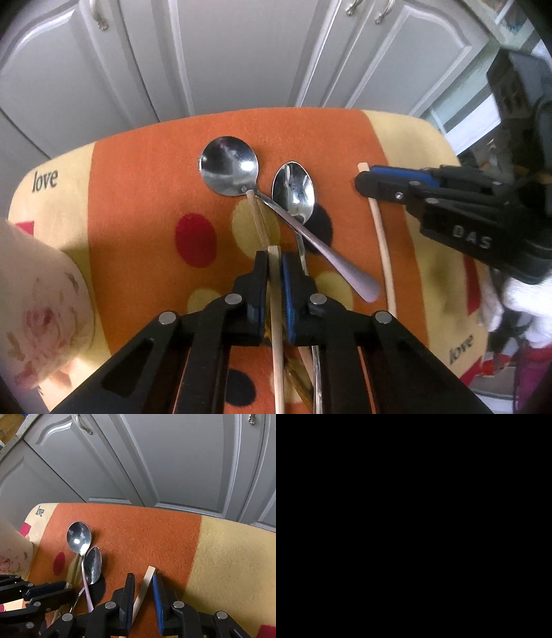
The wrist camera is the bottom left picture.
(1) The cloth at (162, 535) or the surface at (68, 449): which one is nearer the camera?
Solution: The cloth at (162, 535)
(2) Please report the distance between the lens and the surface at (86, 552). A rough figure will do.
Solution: About 17 cm
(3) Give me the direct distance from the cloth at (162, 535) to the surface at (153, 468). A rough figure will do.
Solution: About 37 cm
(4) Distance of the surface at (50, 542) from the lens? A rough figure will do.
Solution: About 21 cm
